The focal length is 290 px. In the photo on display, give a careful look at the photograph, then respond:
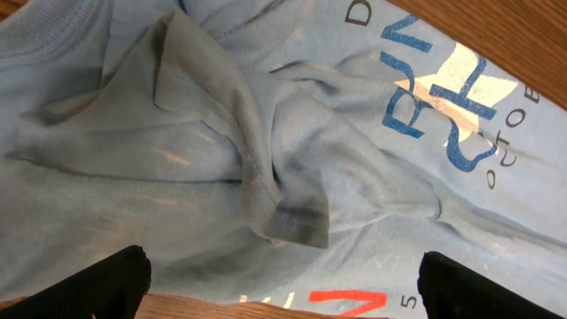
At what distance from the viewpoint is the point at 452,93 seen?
0.190 m

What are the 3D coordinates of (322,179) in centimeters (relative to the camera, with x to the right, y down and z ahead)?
(2.2, 1.1, 17.2)

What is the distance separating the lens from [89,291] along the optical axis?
68 mm

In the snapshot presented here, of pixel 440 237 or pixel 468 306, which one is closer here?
pixel 468 306

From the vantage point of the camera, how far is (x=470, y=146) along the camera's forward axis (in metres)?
0.200

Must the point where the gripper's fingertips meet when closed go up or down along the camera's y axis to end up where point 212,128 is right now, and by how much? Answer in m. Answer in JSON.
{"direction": "up", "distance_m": 0.051}

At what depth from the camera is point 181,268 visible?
16.4cm

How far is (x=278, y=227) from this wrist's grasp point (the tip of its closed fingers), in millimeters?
76

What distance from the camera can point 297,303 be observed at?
0.188 m

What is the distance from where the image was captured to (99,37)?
134 millimetres

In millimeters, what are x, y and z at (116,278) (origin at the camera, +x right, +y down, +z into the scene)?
(-46, 32, 78)

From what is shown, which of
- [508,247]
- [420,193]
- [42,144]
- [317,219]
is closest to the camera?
[42,144]

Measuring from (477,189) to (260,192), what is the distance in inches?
6.47

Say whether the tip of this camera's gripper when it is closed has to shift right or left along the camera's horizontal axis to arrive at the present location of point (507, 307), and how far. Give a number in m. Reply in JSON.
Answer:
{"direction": "right", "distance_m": 0.048}

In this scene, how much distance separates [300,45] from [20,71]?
0.133 metres

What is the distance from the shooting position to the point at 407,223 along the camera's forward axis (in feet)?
0.653

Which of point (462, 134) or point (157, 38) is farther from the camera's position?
point (462, 134)

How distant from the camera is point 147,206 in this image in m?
0.152

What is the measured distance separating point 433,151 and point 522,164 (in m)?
0.088

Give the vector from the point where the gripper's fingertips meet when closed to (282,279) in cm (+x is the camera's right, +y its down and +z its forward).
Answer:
(0.0, 3.9, 8.1)

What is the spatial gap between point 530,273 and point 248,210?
0.255 metres

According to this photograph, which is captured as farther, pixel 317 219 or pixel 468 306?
pixel 317 219

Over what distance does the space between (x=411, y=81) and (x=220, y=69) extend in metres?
0.118

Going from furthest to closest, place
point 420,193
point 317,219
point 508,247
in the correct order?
point 508,247, point 420,193, point 317,219

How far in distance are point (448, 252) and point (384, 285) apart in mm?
59

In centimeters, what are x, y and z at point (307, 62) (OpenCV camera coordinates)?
(1.3, -5.5, 16.1)

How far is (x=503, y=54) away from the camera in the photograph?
195mm
